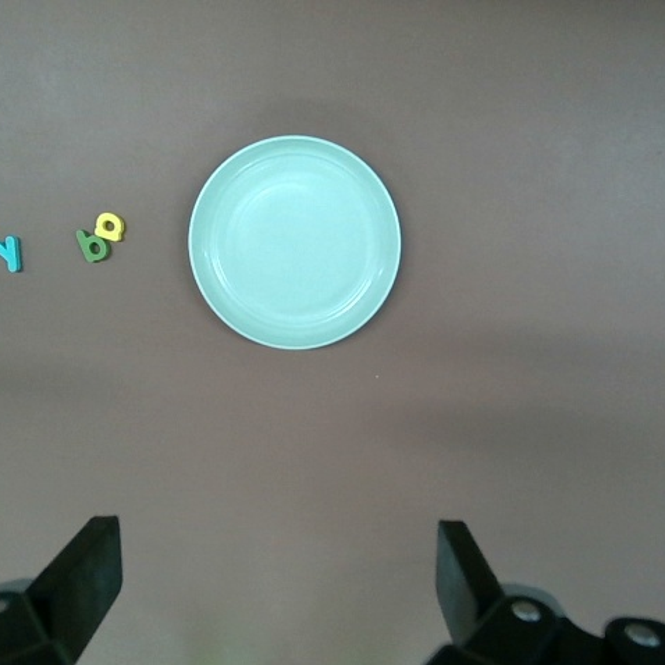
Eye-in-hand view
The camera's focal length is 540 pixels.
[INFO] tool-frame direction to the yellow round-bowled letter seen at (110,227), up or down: up
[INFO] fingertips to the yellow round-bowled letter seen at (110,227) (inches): 17.5
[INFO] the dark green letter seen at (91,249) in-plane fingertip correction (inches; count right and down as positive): [-8.3, -4.0]
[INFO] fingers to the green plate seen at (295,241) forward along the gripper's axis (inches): 14.5
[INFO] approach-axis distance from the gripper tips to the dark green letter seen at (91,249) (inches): 14.9
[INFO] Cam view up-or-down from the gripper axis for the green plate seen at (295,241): up
